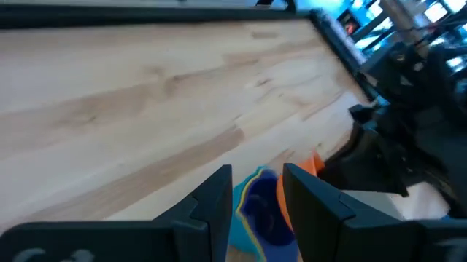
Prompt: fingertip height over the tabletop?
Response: The tips are 17.6cm up.

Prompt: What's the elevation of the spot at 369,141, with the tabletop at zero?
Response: Its height is 16.5cm.

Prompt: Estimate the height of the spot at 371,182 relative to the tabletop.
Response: It's 14.7cm up.

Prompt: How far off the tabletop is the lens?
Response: It's 26.0cm up.

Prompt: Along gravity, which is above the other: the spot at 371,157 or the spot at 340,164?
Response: The spot at 371,157 is higher.

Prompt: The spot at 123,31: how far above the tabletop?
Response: It's 0.0cm up.

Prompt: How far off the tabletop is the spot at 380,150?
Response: Its height is 16.9cm.

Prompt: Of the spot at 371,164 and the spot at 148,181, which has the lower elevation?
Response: The spot at 148,181 is lower.

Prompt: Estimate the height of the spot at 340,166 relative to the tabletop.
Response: Its height is 13.6cm.

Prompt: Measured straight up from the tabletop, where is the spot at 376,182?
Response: Its height is 15.0cm.

